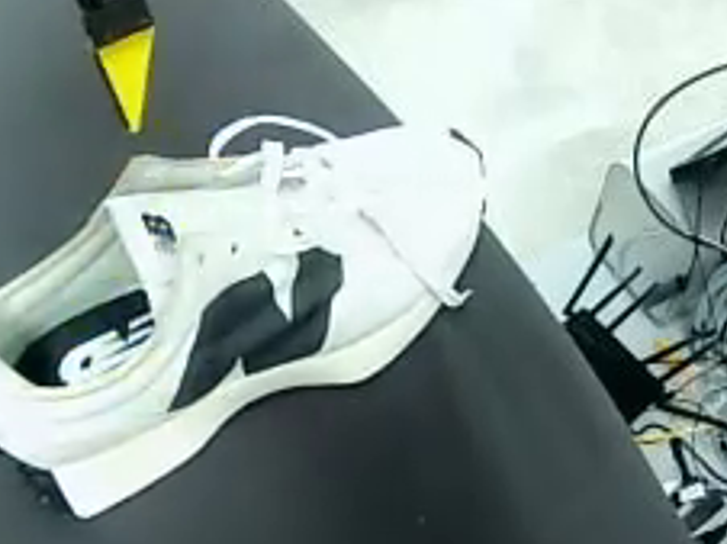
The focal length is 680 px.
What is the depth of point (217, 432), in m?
0.34
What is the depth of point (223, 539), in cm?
31.2
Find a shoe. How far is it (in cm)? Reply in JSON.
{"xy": [191, 313], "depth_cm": 27.1}
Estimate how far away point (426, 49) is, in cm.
163.9
